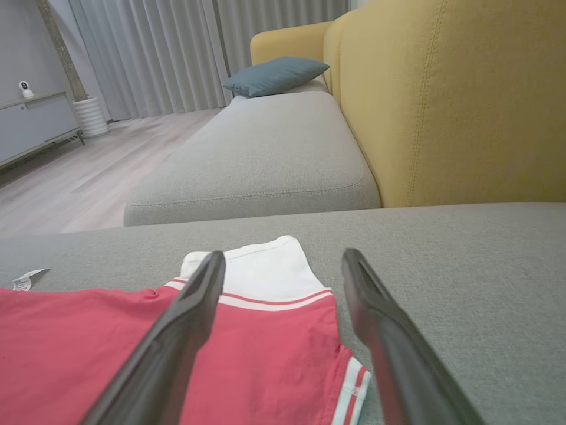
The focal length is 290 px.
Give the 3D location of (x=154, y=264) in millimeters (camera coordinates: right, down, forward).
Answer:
(-150, 61, 333)

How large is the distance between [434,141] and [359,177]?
0.17 metres

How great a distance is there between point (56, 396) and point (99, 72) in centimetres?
438.0

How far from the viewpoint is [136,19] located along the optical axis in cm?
331.1

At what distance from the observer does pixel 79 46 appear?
3.34 m

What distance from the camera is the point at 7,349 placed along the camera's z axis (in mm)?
240

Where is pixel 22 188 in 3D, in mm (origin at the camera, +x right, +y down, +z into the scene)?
(-1771, -165, 1921)

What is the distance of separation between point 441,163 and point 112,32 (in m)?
4.14

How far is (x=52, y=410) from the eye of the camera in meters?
0.18

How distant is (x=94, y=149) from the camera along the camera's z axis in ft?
8.69

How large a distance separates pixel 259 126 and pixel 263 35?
2.11 metres

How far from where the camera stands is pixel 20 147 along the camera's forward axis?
218.0 centimetres

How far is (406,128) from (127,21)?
3976 millimetres

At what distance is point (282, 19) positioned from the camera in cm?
325.4

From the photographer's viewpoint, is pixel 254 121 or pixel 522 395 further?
pixel 254 121

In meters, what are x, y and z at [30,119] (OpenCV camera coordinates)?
(-2.004, -0.741, 2.279)

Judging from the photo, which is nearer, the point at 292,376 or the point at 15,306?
the point at 292,376

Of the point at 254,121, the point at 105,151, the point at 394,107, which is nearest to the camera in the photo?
the point at 394,107

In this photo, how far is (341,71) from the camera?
134.1 cm

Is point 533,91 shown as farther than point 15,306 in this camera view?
Yes

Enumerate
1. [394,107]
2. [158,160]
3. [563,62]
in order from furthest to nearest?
[158,160]
[394,107]
[563,62]

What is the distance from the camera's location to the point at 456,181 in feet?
1.56

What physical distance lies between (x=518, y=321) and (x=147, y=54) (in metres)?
4.18
